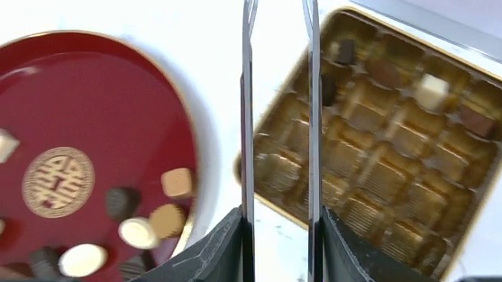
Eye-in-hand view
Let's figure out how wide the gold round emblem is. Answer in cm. 7.4 cm
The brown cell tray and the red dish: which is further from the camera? The red dish.
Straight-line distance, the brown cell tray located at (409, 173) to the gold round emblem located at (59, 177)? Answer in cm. It comes to 33.4 cm.
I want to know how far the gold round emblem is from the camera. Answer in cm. I'd say 34.5 cm.
